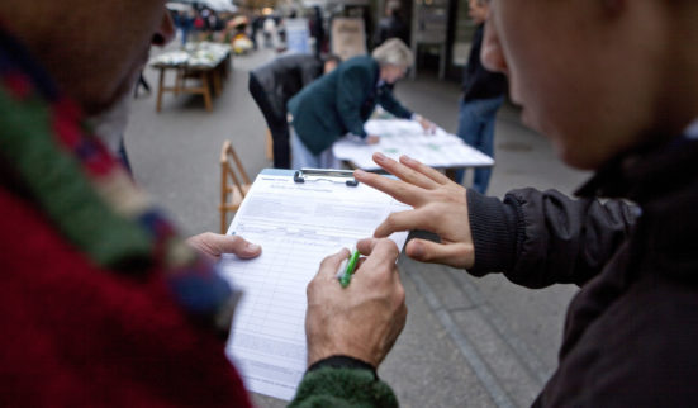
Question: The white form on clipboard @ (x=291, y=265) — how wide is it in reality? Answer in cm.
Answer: 20.8cm

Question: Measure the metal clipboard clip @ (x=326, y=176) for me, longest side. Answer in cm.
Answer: 9.0cm

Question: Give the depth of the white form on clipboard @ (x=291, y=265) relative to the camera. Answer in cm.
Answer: 56.9cm

